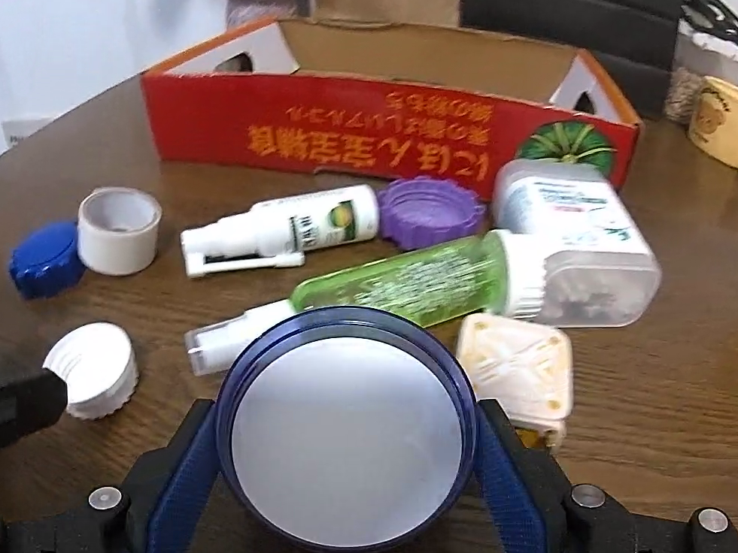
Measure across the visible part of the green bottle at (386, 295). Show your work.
Physical size: about 13.4 cm
Edges: (202, 327), (545, 268)
Size in pixels = sqrt((545 - 202)^2 + (327 - 268)^2) = 348 px
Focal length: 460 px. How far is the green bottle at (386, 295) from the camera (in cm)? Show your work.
Depth = focal length * physical size / size in pixels = 460 * 13.4 / 348 = 17.7 cm
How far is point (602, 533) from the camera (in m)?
0.061
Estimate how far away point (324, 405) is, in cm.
11.8
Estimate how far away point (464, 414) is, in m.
0.116
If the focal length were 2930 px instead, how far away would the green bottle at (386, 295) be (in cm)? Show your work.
Depth = focal length * physical size / size in pixels = 2930 * 13.4 / 348 = 112.8 cm
